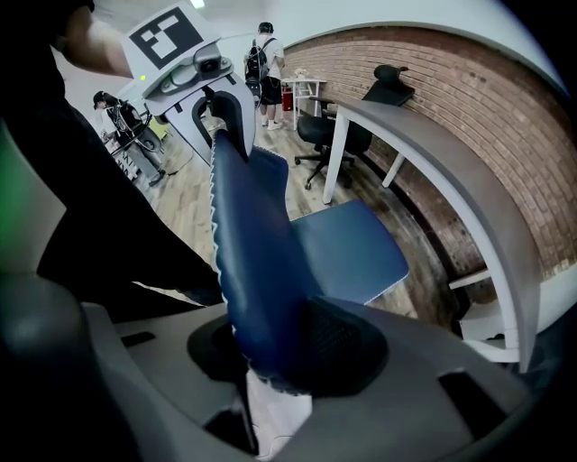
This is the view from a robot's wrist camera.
By how much does the camera's distance to the spot at pixel (336, 196) exceed its distance to the spot at pixel (223, 132) (centimetres)? A rough figure will do.
Answer: Something like 98 cm.
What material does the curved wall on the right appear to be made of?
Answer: Reddish-brown brick
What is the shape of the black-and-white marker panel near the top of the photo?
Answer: The marker panel is roughly square.
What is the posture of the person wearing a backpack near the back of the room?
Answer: The person is standing upright.
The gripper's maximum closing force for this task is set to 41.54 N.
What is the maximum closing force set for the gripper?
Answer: 41.54 N
